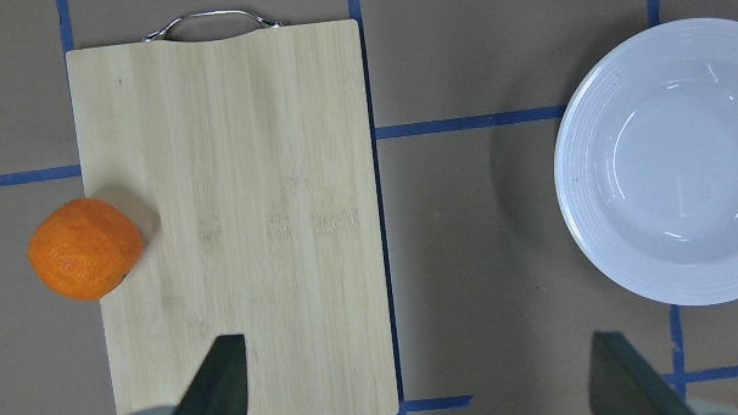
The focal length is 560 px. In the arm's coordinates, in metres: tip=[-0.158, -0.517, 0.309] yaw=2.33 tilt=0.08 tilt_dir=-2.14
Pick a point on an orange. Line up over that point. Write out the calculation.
Orange: pixel (87, 248)
Going straight down, the gripper lands at: (395, 201)
Error right in the image ≈ -0.229 m
Error up in the image ≈ -0.023 m
Image right, in the arm's axes = (cos(yaw), sin(yaw)) = (cos(2.33), sin(2.33)) = (-0.688, 0.725)
Image up, in the arm's axes = (-sin(yaw), cos(yaw)) = (-0.725, -0.688)
Move = error right * image right + error up * image up = -0.229 * (-0.688, 0.725) + (-0.023) * (-0.725, -0.688) = (0.174, -0.150) m
New position = tip + move = (-0.158, -0.517) + (0.174, -0.150) = (0.016, -0.667) m
Length of the move = sqrt(0.174^2 + (-0.150)^2) = 0.230 m
Lined up before the move (within 0.02 m)? 0.230 >= 0.02, so no
